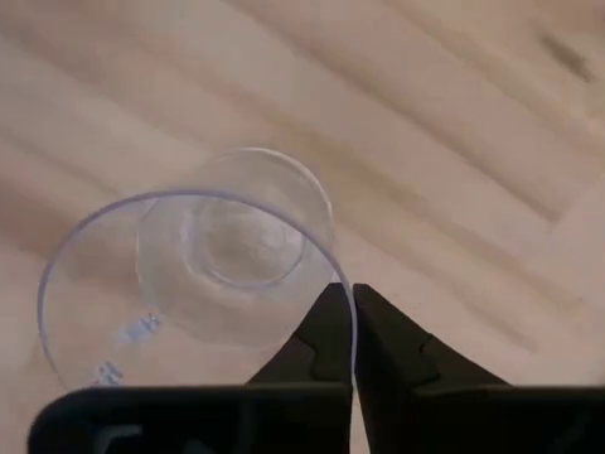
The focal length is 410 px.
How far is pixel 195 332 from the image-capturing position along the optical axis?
0.20 metres

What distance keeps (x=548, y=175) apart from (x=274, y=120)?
119 mm

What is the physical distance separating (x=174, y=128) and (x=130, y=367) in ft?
0.41

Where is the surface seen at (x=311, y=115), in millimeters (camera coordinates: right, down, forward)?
(4, -46, 171)

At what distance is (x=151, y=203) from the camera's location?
18.9cm

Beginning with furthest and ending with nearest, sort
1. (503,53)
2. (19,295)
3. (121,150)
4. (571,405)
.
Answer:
(19,295) > (121,150) > (503,53) > (571,405)

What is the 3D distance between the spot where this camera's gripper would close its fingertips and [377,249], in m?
0.08

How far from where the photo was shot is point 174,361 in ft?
0.69

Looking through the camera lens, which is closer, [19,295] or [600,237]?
[600,237]

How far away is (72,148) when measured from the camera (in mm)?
185

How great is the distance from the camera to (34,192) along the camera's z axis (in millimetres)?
193

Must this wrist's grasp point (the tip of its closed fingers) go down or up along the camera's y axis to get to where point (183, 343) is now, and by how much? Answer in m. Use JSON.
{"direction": "down", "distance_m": 0.039}

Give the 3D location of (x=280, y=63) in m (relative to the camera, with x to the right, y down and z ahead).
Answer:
(-0.009, -0.066, 0.166)

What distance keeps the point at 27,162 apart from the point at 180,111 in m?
0.08

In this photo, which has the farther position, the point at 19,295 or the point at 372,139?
the point at 19,295

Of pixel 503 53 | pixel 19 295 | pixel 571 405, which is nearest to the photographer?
pixel 571 405

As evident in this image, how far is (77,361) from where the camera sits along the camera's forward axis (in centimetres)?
21.8

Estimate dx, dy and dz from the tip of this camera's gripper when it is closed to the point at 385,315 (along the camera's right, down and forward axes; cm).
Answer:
(0.2, -0.1, -2.4)

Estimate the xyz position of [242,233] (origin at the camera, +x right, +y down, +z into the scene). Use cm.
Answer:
(-2.7, 0.3, 18.6)

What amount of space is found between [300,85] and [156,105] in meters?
0.06

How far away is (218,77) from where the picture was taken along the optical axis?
0.558 feet

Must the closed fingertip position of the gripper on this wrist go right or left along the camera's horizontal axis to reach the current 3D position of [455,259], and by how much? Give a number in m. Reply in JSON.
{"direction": "right", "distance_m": 0.055}

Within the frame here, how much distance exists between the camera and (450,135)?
168 mm

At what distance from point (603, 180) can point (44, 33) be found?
0.789 ft

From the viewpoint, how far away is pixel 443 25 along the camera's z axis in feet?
0.51

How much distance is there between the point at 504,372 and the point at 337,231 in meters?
0.11

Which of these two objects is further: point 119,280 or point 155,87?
point 119,280
